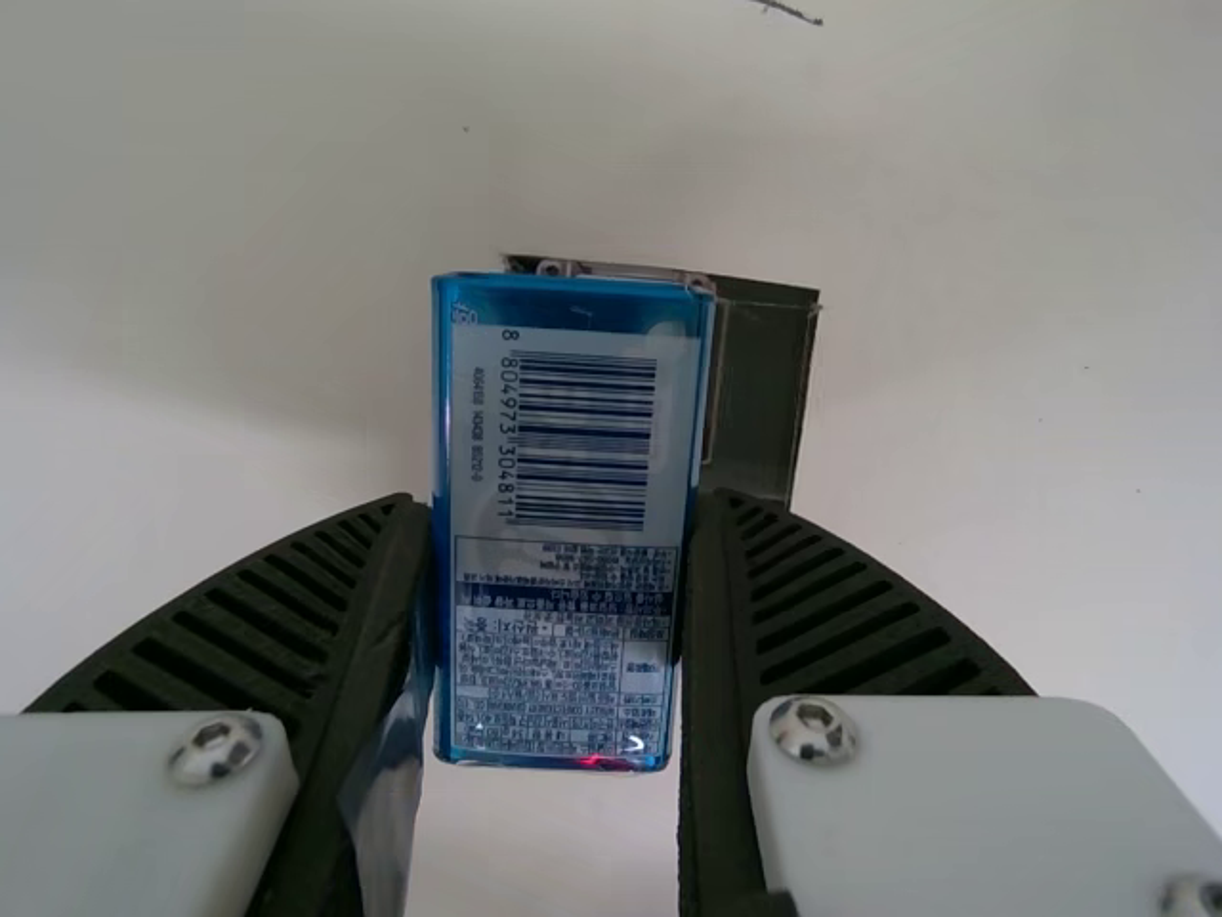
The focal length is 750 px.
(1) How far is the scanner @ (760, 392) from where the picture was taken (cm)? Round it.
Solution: approx. 17 cm
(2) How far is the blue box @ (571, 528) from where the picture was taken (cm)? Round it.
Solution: approx. 11 cm
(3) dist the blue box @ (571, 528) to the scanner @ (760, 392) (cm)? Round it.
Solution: approx. 7 cm
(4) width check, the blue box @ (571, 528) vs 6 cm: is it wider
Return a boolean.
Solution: false
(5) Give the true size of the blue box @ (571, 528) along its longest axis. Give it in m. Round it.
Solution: approx. 0.08 m
